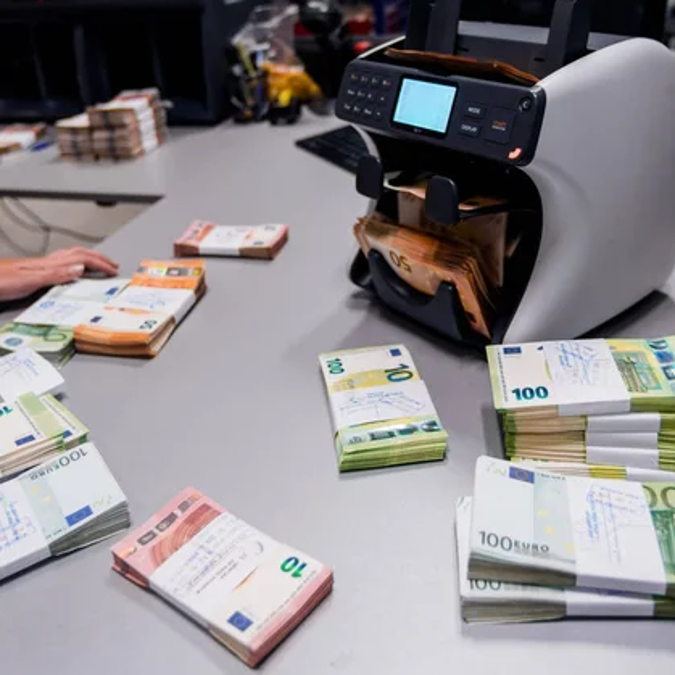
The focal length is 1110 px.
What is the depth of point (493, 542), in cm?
66.5
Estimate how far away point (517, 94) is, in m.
0.77
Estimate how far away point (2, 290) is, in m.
0.95
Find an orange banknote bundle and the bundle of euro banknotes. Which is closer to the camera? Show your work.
Orange banknote bundle: at (144, 310), depth ≈ 91.1 cm
Bundle of euro banknotes: at (588, 548), depth ≈ 66.4 cm
Compare the depths: 66.4 < 91.1
Closer: bundle of euro banknotes
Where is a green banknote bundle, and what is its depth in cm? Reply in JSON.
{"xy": [556, 598], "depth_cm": 65.6}
